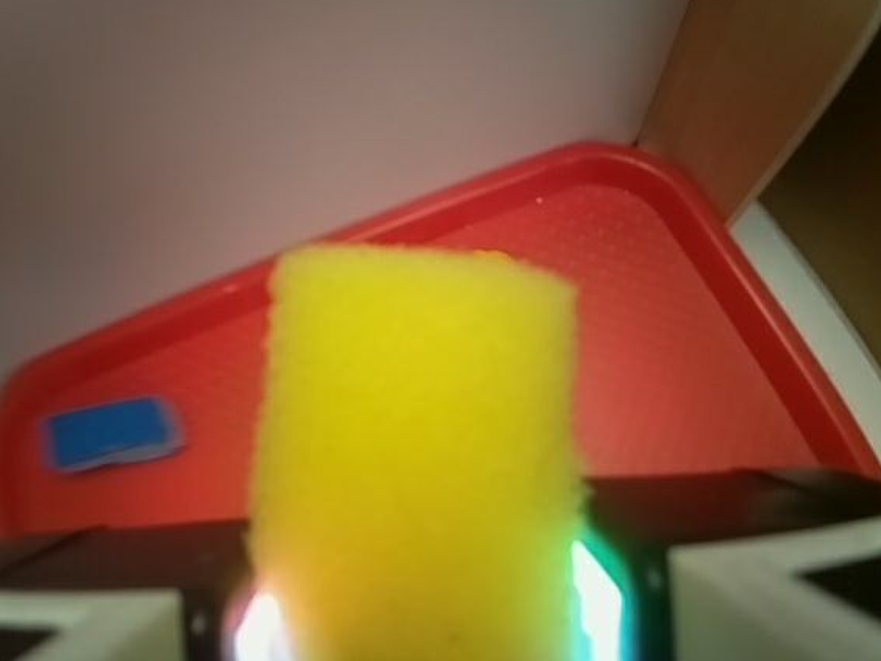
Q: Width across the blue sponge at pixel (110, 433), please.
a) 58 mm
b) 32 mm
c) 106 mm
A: b
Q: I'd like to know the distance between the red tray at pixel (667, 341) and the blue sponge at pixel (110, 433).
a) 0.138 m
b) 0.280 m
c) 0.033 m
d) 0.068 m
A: b
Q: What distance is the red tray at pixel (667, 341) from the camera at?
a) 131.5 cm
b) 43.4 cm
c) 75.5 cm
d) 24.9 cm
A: d
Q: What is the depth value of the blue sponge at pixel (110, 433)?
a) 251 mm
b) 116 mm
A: a
